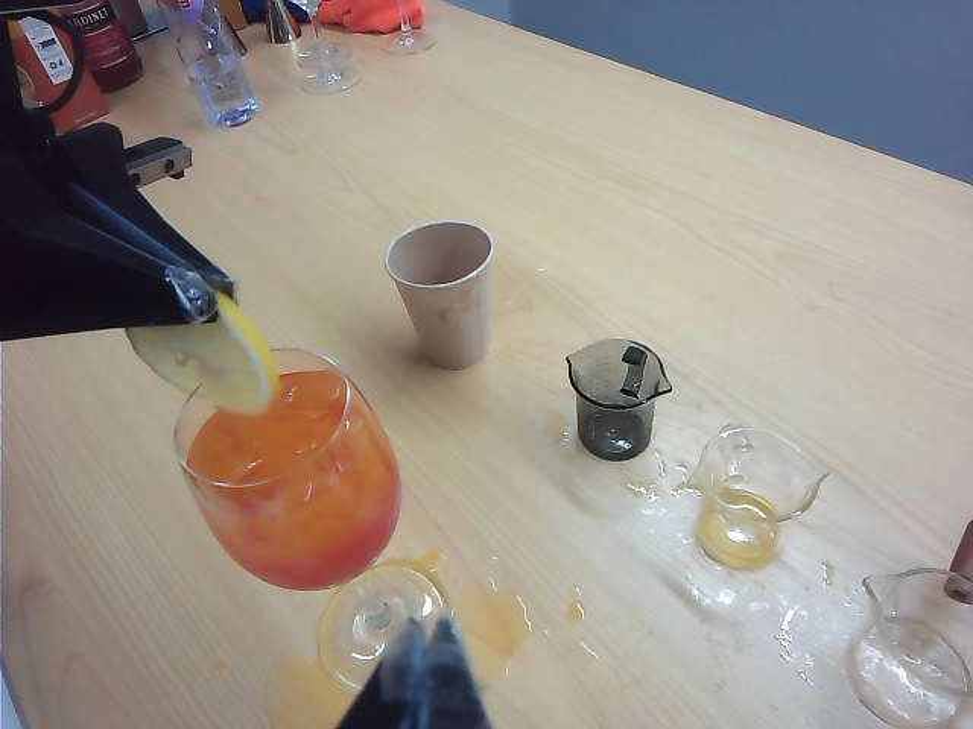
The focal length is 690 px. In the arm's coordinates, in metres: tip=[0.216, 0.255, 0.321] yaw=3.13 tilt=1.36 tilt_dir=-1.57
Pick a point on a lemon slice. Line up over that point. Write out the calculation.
Lemon slice: at (207, 356)
Spot straight below the gripper: below the image
Error right in the image ≈ -0.101 m
Error up in the image ≈ 0.133 m
Image right, in the arm's axes = (cos(yaw), sin(yaw)) = (cos(3.13), sin(3.13)) = (-1.000, 0.012)
Image up, in the arm's axes = (-sin(yaw), cos(yaw)) = (-0.012, -1.000)
Move = error right × image right + error up × image up = -0.101 × (-1.000, 0.012) + 0.133 × (-0.012, -1.000) = (0.099, -0.134) m
Goal = tip + move = (0.216, 0.255) + (0.099, -0.134) = (0.315, 0.121) m
Length of the move = √(0.099² + (-0.134)²) = 0.167 m
Lined up before the move (within 0.02 m)? 0.167 ≥ 0.02, so no
